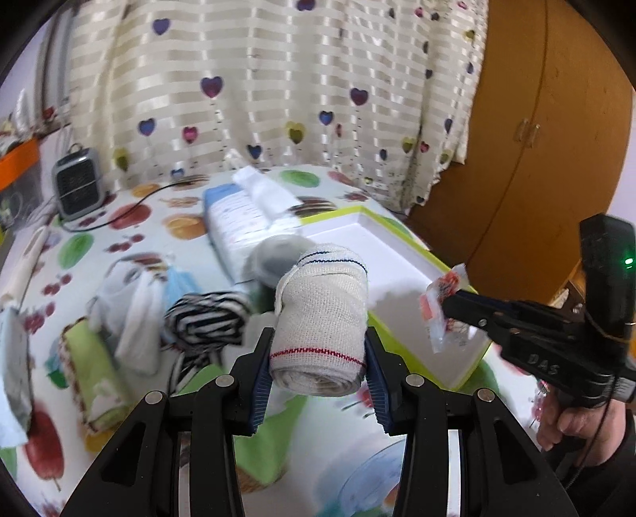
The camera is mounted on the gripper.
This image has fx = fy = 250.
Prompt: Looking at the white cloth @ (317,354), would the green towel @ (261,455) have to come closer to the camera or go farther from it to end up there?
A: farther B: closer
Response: B: closer

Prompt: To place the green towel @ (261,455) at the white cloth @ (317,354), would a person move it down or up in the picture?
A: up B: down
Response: A: up

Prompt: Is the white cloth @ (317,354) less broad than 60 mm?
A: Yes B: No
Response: A: Yes

